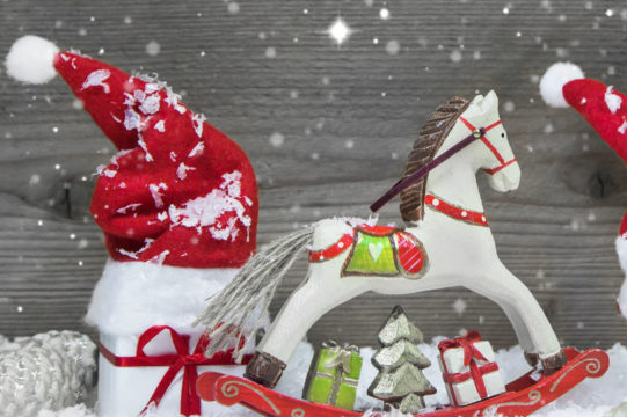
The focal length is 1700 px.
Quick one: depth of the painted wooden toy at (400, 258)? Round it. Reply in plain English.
The camera sees the painted wooden toy at (400, 258) at a depth of 64 cm.

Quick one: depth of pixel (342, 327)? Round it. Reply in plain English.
The camera sees pixel (342, 327) at a depth of 75 cm.

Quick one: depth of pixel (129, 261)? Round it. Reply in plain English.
The camera sees pixel (129, 261) at a depth of 66 cm.

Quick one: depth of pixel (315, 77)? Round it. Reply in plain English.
The camera sees pixel (315, 77) at a depth of 75 cm.

